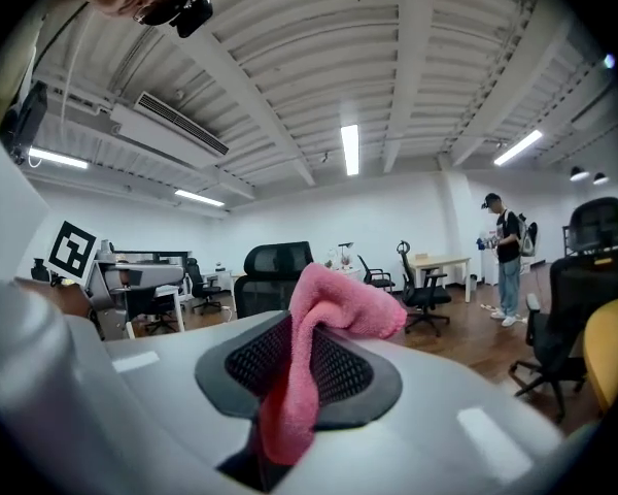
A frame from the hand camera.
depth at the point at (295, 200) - 364.2cm
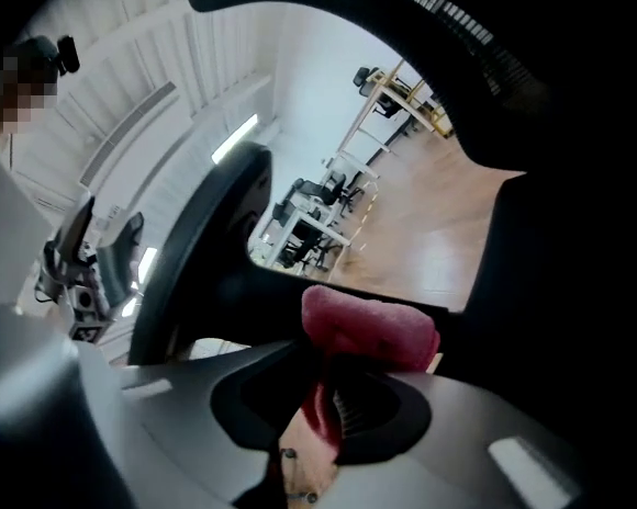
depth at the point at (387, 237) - 122.6cm
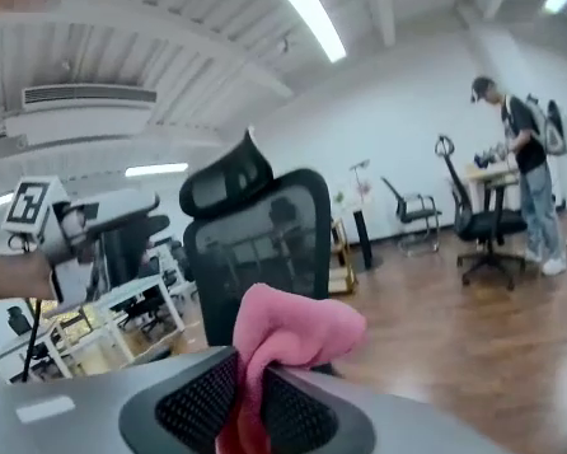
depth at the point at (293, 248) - 41.4cm
